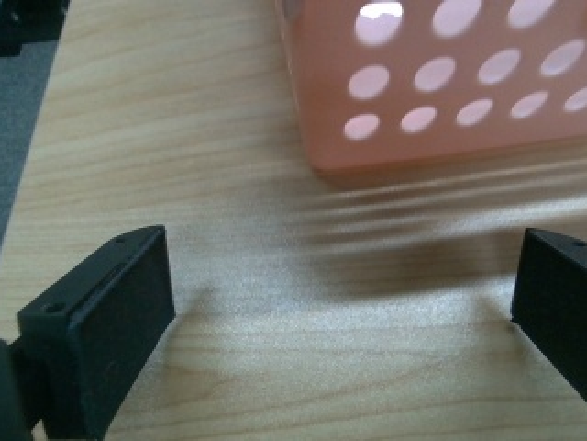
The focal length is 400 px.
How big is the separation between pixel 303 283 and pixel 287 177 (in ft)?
0.116

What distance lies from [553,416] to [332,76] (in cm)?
9.2

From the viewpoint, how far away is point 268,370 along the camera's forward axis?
0.099 m

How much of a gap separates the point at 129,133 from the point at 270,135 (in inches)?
1.92

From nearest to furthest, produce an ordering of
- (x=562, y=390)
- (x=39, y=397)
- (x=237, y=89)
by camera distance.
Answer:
1. (x=39, y=397)
2. (x=562, y=390)
3. (x=237, y=89)

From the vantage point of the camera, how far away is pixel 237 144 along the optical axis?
0.435 feet

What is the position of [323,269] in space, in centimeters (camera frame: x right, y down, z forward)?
(0.8, 1.3, 11.0)

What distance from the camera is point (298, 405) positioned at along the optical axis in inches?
3.73

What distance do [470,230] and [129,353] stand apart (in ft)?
0.301

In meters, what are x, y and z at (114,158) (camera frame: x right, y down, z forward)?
(-0.059, -0.020, 0.134)

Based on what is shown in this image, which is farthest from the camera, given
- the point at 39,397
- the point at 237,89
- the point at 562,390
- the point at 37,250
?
the point at 237,89

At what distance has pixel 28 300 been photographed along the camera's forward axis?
11.3 cm

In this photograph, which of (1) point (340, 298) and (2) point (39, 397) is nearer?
(2) point (39, 397)

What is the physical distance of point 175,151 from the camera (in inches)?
5.24

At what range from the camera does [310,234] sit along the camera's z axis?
11.5cm

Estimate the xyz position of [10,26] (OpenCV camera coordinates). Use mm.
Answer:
(-811, -555, 1165)

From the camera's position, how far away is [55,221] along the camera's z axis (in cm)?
12.4

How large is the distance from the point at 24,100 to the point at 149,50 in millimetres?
1120

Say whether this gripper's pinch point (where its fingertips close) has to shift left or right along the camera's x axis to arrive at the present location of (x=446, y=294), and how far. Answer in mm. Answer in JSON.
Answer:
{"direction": "right", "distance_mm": 27}

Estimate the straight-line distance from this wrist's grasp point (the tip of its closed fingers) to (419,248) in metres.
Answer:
0.022

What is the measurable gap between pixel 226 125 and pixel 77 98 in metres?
0.059

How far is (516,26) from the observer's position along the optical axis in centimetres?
7.7

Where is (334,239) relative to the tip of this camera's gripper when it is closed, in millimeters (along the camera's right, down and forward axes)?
(-2, -2, 1)

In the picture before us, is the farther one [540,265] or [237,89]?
[237,89]

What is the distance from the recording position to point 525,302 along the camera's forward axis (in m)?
0.084

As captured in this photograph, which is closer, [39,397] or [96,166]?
[39,397]

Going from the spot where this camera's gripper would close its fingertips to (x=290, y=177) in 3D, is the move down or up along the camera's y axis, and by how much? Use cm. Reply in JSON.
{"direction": "up", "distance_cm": 2.1}
